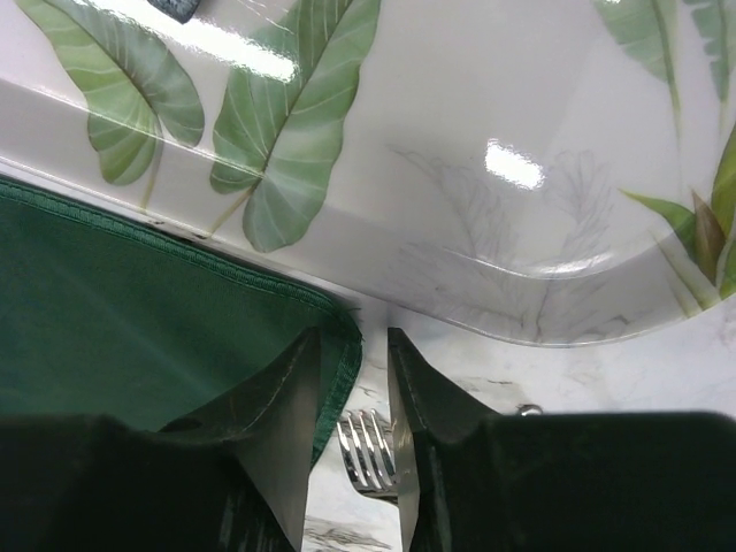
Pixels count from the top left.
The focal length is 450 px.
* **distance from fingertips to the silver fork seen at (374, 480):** 0.086m
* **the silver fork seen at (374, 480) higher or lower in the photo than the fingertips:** lower
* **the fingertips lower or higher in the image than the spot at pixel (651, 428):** higher
